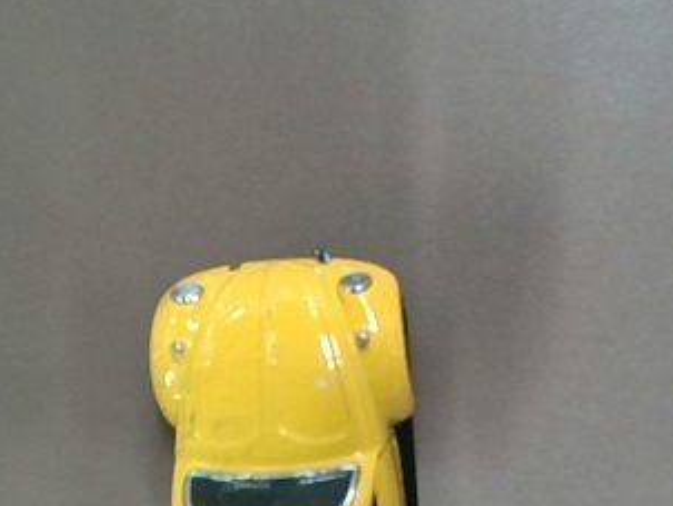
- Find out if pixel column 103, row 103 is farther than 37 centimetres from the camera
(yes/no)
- No.
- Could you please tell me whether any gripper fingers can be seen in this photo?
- No, none are visible.
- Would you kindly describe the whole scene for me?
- A shiny yellow car with a rounded, beetle-like shape sits on a plain greyish-brown surface. Its front points toward the top of the photo, showing two silver headlights and a dark windscreen, while its rear is cut off by the bottom edge. The rest of the surface is empty apart from soft shadows and faint reflections.
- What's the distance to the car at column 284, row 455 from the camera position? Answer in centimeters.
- Roughly 13.8 centimetres.
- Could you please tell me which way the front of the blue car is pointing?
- The car is actually yellow rather than blue, and its front points toward the top of the photo.
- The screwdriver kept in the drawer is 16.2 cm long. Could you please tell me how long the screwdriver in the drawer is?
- The screwdriver in the drawer is 16.2 cm long.
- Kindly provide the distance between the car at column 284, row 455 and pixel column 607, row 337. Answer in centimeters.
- Roughly 7.1 centimetres.
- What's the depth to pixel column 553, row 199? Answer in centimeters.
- Roughly 16.9 centimetres.
